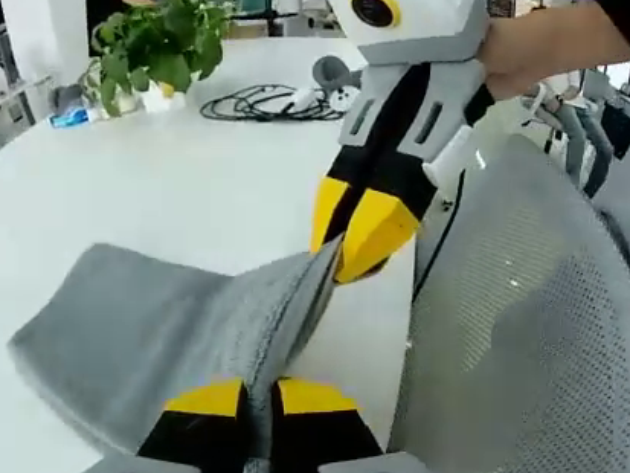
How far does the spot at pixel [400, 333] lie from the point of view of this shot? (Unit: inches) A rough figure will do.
11 inches
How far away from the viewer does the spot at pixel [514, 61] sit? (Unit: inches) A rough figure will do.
6 inches
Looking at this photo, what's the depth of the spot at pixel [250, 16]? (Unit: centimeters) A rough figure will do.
155 centimeters
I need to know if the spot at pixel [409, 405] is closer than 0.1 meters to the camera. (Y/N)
N
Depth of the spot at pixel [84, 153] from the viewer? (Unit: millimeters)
547 millimeters
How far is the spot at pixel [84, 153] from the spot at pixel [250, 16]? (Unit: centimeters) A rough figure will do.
151 centimeters
